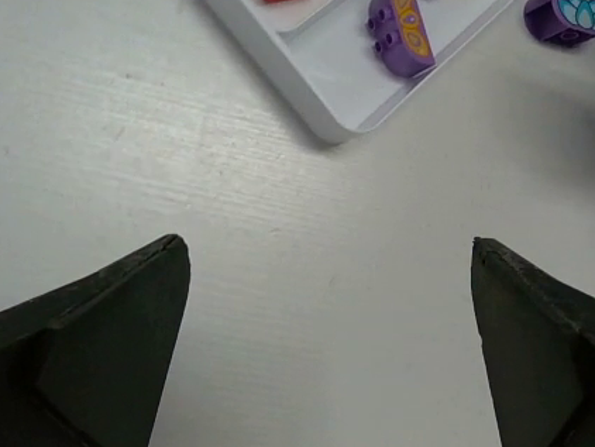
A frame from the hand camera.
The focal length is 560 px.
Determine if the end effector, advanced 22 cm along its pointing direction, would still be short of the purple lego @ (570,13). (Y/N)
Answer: Y
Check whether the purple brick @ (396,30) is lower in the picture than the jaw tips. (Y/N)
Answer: N.
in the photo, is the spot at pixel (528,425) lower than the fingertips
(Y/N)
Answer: Y.
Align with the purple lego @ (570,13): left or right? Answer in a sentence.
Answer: Relative to the end effector, the purple lego @ (570,13) falls on the right.
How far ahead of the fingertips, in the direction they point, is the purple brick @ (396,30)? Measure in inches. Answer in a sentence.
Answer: Along where the gripper points, the separation between its tips and the purple brick @ (396,30) is 8.6 in.
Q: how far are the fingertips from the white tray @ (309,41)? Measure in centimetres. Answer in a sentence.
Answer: The white tray @ (309,41) is located 23.7 cm from the end effector's fingertips.
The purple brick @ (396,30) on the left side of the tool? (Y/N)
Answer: N
